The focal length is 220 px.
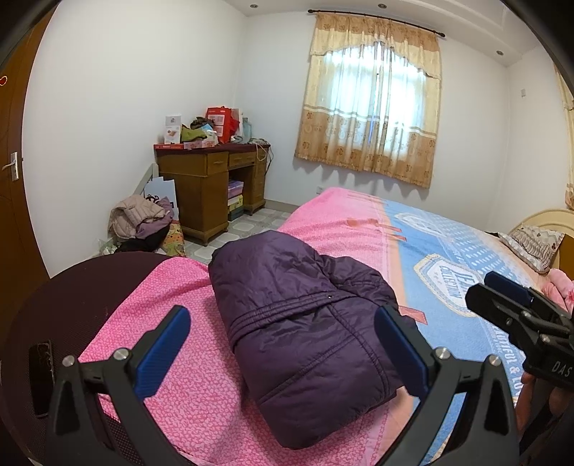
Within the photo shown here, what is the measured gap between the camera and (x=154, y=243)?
4.525 feet

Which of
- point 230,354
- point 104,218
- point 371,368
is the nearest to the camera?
point 371,368

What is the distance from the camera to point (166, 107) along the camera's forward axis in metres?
1.373

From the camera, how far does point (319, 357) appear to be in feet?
0.694

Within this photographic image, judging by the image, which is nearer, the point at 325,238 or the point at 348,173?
the point at 325,238

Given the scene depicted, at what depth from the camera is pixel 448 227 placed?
105.7cm

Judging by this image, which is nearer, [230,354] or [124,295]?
[230,354]

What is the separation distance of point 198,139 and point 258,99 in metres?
1.106

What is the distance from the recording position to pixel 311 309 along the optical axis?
27.1 cm

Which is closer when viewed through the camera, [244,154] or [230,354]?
[230,354]

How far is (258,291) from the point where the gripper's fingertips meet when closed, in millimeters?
161

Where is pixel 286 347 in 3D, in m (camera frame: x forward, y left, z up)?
(0.225, -0.008, -0.118)

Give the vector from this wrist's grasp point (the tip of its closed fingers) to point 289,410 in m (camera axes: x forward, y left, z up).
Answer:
(0.051, -0.010, -0.143)

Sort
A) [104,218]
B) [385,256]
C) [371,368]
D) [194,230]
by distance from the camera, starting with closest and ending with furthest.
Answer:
[371,368] < [385,256] < [104,218] < [194,230]

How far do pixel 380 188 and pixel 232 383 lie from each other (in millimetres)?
2287

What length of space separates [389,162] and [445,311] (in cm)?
188.4

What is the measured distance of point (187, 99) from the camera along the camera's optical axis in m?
1.555

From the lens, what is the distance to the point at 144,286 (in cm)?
37.0

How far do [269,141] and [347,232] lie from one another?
1927mm

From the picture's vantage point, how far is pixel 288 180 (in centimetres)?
239.8

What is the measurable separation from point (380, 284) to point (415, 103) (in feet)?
7.336

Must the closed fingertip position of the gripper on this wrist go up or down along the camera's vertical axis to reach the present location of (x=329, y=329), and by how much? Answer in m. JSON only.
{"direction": "down", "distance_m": 0.070}

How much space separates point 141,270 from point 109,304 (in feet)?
0.403

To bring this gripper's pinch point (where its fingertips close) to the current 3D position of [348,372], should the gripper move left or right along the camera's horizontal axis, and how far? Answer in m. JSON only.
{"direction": "right", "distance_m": 0.073}

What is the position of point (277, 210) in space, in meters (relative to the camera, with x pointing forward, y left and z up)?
(2.577, 0.024, 0.361)

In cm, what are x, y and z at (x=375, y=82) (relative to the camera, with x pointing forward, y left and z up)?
(161.4, -95.1, 158.9)

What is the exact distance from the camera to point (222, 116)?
1801 millimetres
